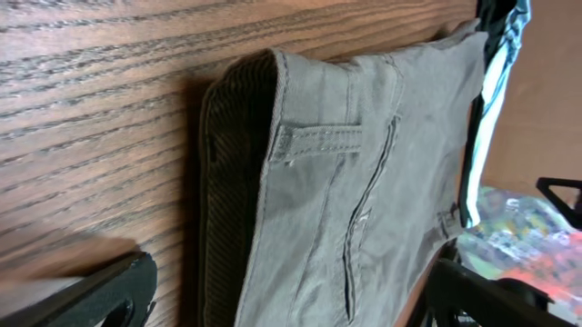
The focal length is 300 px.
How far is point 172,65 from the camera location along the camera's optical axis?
9.4 cm

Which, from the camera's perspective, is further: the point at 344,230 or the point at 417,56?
the point at 417,56

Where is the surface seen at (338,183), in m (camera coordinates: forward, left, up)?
(0.120, -0.019, -0.008)

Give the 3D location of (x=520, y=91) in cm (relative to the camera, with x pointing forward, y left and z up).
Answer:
(87.3, -68.2, 21.9)

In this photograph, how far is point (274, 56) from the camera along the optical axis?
7.7 centimetres

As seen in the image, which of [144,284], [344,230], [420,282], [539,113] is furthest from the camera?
[539,113]

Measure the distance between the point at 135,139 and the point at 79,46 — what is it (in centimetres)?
2.8

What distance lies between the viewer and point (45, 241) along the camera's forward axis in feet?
0.248

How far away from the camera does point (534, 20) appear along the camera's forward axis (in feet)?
2.658

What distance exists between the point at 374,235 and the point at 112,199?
178 mm

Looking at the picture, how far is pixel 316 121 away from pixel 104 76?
2.41 inches

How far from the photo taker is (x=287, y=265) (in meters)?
0.113

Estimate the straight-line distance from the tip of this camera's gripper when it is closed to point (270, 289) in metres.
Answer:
0.020

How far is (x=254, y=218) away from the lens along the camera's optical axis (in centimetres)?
8.9

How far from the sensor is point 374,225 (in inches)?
8.39

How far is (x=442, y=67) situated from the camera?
0.244 meters

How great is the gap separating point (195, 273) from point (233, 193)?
39 mm

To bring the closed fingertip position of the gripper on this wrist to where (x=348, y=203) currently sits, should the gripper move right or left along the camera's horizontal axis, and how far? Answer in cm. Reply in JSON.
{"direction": "right", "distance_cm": 3.0}

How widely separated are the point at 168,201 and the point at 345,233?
0.350ft

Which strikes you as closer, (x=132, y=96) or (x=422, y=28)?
(x=132, y=96)

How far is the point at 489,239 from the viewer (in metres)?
1.055

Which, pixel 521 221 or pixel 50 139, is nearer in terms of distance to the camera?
pixel 50 139

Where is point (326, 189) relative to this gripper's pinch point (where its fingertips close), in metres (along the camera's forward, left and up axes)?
(0.018, -0.014, 0.024)

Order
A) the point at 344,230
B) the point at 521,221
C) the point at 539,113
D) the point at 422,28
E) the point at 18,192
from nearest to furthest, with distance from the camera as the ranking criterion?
1. the point at 18,192
2. the point at 344,230
3. the point at 422,28
4. the point at 539,113
5. the point at 521,221

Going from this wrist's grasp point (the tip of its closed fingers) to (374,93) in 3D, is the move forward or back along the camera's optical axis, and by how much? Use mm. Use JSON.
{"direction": "forward", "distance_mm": 32}

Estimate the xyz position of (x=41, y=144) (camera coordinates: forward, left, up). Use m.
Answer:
(0.072, 0.062, 0.005)

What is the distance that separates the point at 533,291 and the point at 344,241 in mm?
519
